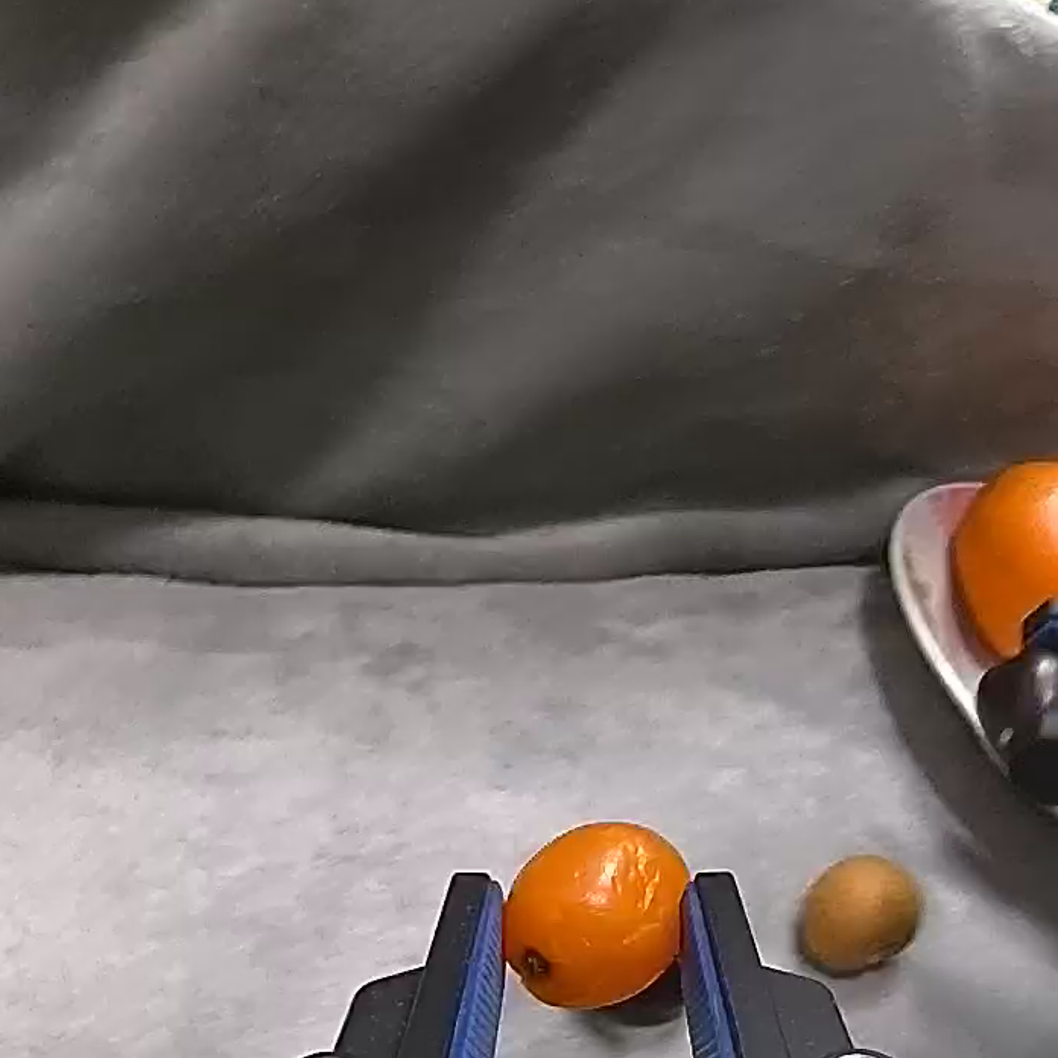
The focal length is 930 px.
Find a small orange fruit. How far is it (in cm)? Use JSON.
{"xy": [590, 923], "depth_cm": 11.8}
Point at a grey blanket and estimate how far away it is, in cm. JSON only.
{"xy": [218, 126], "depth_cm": 14.4}
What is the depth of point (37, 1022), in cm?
13.4
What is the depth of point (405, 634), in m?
0.227
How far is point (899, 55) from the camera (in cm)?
17.9
